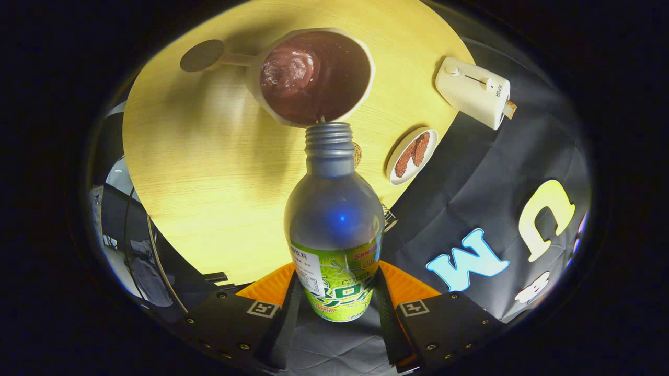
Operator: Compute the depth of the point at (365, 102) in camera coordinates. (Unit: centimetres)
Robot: 24.6 cm.
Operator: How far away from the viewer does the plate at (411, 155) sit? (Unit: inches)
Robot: 16.8 in.
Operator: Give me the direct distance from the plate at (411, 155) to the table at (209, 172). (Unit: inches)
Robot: 18.0 in.
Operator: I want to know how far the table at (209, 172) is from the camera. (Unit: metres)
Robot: 0.190 m.
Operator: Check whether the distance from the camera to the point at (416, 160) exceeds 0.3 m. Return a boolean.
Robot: True
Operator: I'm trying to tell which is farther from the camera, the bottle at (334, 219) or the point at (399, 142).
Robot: The point at (399, 142).
